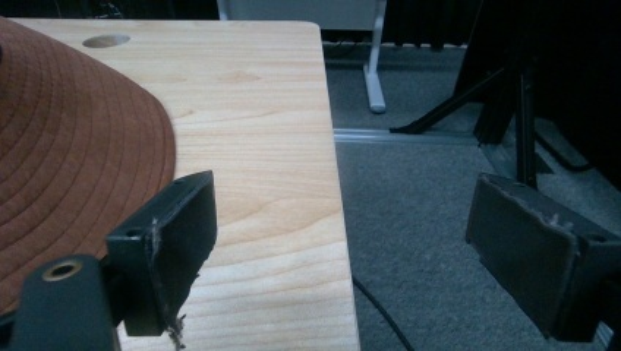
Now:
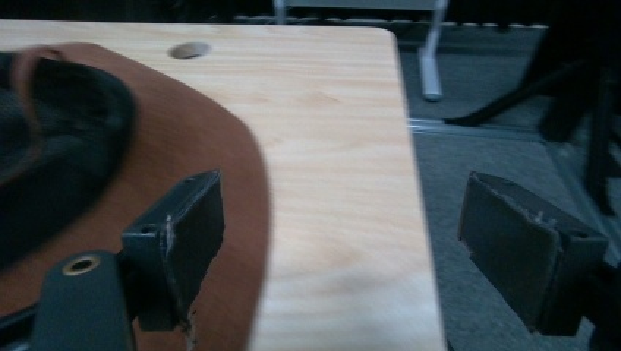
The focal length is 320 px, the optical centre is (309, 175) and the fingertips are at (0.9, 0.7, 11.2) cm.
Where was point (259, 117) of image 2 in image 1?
[174, 93]
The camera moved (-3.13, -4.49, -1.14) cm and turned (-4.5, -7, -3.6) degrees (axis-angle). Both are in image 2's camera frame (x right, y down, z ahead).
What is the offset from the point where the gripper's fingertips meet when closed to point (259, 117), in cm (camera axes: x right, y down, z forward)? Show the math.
Same point in image 1: (174, 93)
Lens distortion: small
Without the rotation = (174, 93) rotated by (4.5, 7, 3.6) degrees = (221, 63)
Shift in y = 63 - 117 = -54 px
Pixels from centre = 63 - 175 = -112 px
Depth = (focal length * move down - pixels from centre * move ahead) / shift = (320 * (-4.49) - (-112) * (-1.14)) / (-54) = (-1436.8 - 127.68) / (-54) = -1564.48 / (-54) = 29.0 cm
Right of the camera = (x - centre x) * depth / focal length = (259 - 309) * 29.0 / 320 = -4.5 cm
Down from the camera = (y - centre y) * depth / focal length = (117 - 175) * 29.0 / 320 = -5.3 cm
From the fingertips = (right, down, depth) - fingertips = (-4.5, -5.3, 29.0) - (0.9, 0.7, 11.2) = (-5.4, -6.0, 17.8) cm
If I closed now, would that point be between the fingertips? no
